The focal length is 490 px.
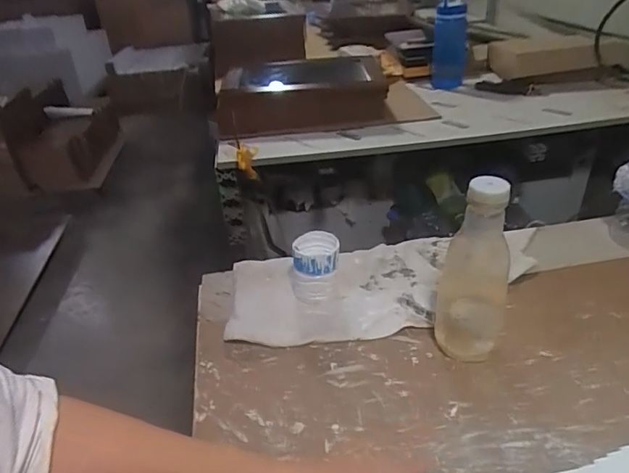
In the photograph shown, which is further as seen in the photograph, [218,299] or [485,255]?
[218,299]

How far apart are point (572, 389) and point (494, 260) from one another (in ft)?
0.570

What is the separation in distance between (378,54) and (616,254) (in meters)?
1.635

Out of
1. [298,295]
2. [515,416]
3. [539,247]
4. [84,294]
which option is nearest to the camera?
[515,416]

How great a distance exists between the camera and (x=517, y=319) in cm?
65.1

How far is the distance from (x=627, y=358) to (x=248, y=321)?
0.479 meters

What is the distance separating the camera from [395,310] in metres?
0.681

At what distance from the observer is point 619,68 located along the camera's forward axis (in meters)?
1.508

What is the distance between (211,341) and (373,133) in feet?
3.115

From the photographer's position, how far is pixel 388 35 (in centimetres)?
222.1

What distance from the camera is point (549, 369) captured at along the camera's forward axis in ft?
1.910

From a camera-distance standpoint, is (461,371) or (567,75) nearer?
(461,371)

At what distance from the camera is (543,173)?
1771 mm

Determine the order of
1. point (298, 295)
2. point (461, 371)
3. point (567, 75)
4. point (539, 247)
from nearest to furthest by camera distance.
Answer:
point (461, 371)
point (298, 295)
point (539, 247)
point (567, 75)

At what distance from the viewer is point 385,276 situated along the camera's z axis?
0.769 metres

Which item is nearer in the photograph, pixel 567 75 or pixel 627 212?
pixel 627 212

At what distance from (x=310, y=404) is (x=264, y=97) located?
4.546ft

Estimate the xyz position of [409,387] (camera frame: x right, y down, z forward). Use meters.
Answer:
(0.112, 0.178, 0.572)

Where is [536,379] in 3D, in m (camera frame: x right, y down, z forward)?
(0.260, 0.168, 0.568)

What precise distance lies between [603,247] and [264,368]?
56.9cm

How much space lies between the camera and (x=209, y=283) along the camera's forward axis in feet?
2.621

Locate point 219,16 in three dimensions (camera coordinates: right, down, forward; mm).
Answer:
(-492, -1135, 2505)

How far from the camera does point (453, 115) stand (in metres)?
1.658
